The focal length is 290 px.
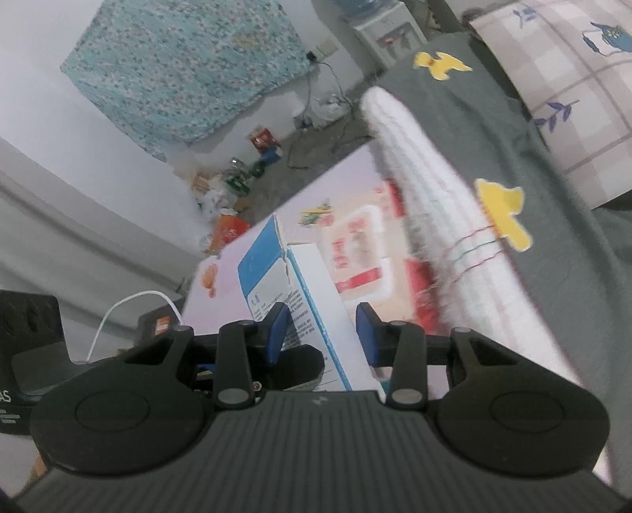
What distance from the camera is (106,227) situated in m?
1.531

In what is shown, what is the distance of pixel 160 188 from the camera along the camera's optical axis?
1876 mm

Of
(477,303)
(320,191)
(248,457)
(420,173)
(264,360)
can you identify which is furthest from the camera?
(320,191)

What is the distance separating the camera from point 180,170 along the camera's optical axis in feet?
6.605

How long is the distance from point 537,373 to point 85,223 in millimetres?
2111

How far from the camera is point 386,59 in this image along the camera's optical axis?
1.275 metres

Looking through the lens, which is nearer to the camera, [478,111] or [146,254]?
[478,111]

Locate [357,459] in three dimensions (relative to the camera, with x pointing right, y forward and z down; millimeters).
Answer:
(6, 41, 35)

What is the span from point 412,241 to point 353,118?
4.408 feet

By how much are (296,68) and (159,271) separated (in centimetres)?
169.1

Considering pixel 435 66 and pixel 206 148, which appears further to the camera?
pixel 206 148

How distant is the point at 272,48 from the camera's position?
1409mm

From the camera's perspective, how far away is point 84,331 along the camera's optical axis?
1285mm

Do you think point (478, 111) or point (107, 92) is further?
point (107, 92)

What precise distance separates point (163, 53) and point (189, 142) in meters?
0.700

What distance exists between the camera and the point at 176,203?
1.966 m

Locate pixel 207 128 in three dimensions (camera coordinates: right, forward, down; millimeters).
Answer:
(-780, 1788, -848)

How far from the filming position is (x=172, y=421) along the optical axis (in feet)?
0.151

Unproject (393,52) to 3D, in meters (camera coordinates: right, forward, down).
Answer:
(0.385, 1.289, -1.079)

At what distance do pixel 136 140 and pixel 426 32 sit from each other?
206.0 cm

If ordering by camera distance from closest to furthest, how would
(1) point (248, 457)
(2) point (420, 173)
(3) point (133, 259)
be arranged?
1. (1) point (248, 457)
2. (2) point (420, 173)
3. (3) point (133, 259)

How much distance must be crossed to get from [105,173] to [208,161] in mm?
776

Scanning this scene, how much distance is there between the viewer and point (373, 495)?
34 millimetres
